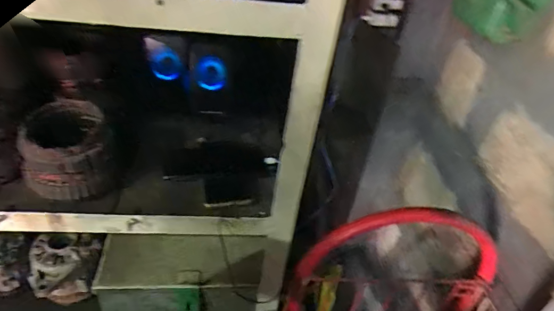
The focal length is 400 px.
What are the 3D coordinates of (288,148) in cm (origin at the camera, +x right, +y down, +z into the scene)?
(1.5, -0.9, 52.9)

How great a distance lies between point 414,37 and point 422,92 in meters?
0.120

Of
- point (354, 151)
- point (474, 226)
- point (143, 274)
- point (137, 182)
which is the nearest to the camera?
point (474, 226)

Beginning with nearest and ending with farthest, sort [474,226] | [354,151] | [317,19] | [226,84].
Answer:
[317,19], [474,226], [226,84], [354,151]

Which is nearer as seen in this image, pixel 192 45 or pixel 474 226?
pixel 474 226

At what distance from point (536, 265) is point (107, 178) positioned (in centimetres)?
62.5

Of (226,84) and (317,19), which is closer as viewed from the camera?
(317,19)

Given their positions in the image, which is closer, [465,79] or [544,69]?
[544,69]

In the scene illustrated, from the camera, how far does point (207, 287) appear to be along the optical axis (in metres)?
0.698

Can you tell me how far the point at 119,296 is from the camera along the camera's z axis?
69.0 cm

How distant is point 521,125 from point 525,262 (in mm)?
201

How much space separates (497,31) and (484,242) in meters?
0.301

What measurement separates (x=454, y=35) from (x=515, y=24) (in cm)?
15.4

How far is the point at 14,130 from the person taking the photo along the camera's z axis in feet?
1.783

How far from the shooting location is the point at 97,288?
666 millimetres

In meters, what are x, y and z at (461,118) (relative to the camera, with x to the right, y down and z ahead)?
(0.358, -0.071, 0.787)

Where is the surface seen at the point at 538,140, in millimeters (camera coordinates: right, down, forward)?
(367, -21, 571)

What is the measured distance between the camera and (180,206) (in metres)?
0.642

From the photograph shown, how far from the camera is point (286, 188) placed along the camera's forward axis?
0.579 meters

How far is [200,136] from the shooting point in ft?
2.441

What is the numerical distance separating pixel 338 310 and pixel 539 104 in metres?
0.775

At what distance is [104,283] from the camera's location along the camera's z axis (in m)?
0.667

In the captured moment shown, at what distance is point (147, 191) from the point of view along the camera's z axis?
24.59 inches
